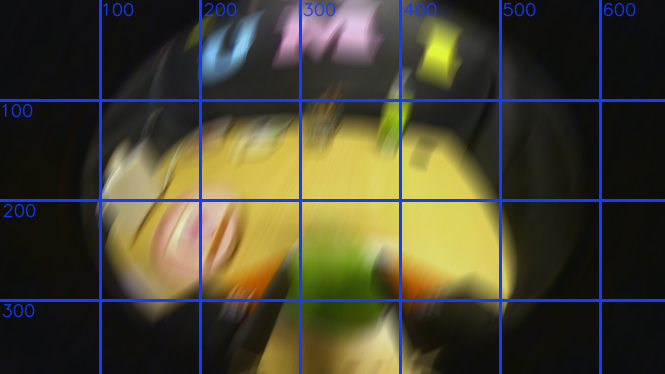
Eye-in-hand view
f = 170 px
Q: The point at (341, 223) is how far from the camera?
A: 248mm
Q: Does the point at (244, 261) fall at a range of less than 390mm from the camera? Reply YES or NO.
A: YES
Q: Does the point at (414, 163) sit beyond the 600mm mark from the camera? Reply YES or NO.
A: NO
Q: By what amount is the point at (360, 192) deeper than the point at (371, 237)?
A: 70mm
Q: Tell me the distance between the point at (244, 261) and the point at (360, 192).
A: 229mm
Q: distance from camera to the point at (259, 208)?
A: 270mm
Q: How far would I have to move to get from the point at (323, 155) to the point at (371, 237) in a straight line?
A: 255mm
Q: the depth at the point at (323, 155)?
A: 399mm
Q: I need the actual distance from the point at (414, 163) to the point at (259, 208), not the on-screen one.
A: 355mm
